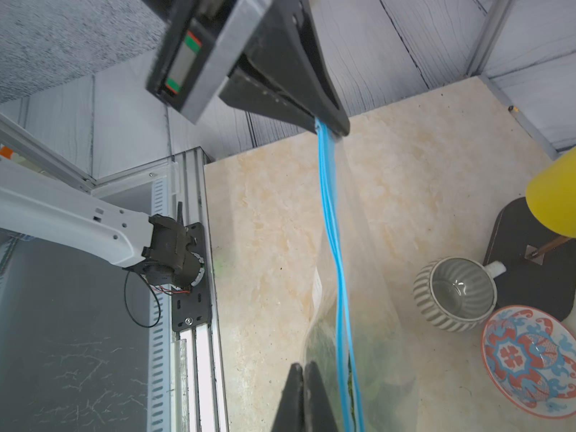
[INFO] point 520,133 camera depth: 47.4 centimeters
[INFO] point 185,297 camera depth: 45.7 centimeters
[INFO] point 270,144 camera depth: 59.7 centimeters
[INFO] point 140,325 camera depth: 45.5 centimeters
